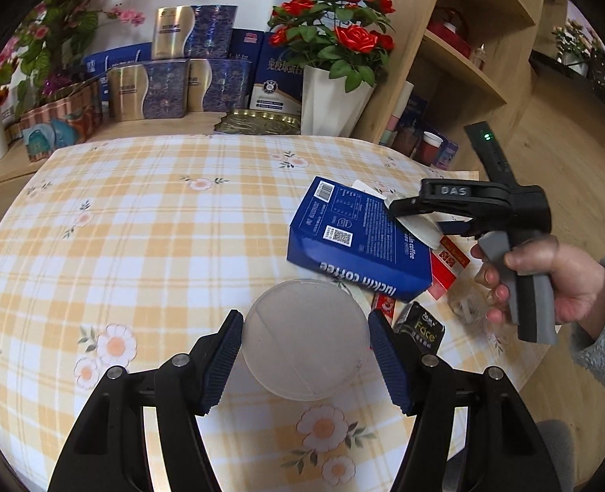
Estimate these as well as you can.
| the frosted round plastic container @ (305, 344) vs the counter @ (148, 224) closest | the frosted round plastic container |
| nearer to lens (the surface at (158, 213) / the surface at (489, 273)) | the surface at (489, 273) |
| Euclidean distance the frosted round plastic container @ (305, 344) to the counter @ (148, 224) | 0.221 meters |
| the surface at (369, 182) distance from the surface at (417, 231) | 0.204 meters |
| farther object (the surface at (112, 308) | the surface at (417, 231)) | the surface at (417, 231) |
